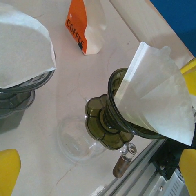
**Question:** What's the camera-distance offset of the olive-green ribbed plastic dripper at pixel (109, 118) beyond pixel (129, 131)?
**Answer:** Around 0.030 metres deeper.

**Question:** Straight-line distance, the olive-green ribbed plastic dripper at pixel (109, 118) to pixel (137, 150)?
**Answer:** It's about 0.238 metres.

**Question:** Pick the farther one: pixel (173, 89) or pixel (107, 83).
**Answer:** That would be pixel (107, 83).

**Question:** Which is further into the scene, pixel (111, 145) or pixel (137, 150)?
**Answer:** Pixel (137, 150) sits farther back.

